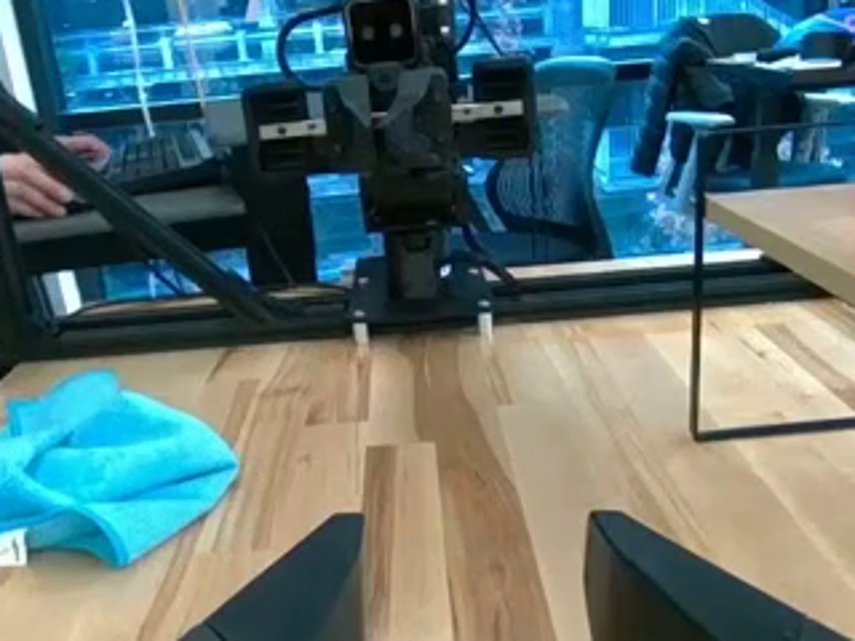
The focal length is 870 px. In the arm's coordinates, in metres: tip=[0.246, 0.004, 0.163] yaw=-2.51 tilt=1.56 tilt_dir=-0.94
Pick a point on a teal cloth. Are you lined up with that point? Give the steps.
Teal cloth: pixel (105, 468)
Going straight down, the gripper lands: below the image
Offset right in the image: about -0.188 m
Offset up in the image: about 0.346 m
Image right, in the arm's axes = (cos(yaw), sin(yaw)) = (cos(-2.51), sin(-2.51)) = (-0.807, -0.590)
Image up, in the arm's axes = (-sin(yaw), cos(yaw)) = (0.590, -0.807)
Move = offset right * image right + offset up * image up = -0.188 * (-0.807, -0.590) + 0.346 * (0.590, -0.807) = (0.356, -0.168) m
Goal = tip + move = (0.246, 0.004) + (0.356, -0.168) = (0.602, -0.164) m
Length of the move = sqrt(0.356^2 + (-0.168)^2) = 0.394 m
Lined up (within 0.02 m)? 0.394 >= 0.02, so no
